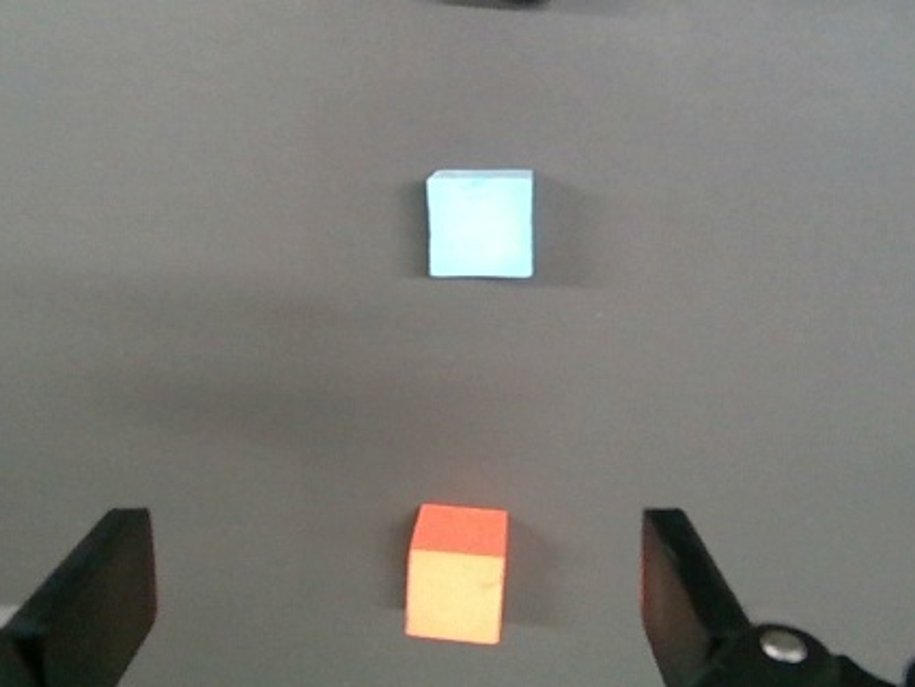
Prompt: Is the blue block at (481, 220) slimmer than 1 in? Yes or no?
Response: No

Prompt: Imagine sliding the orange block at (457, 571) to where the blue block at (481, 220) is: how far left/right, up/down and forward/back does it go, by the camera's axes? In inches, please. Use signs: + is right and up and forward.
Response: 0.5, 8.9, -1.7

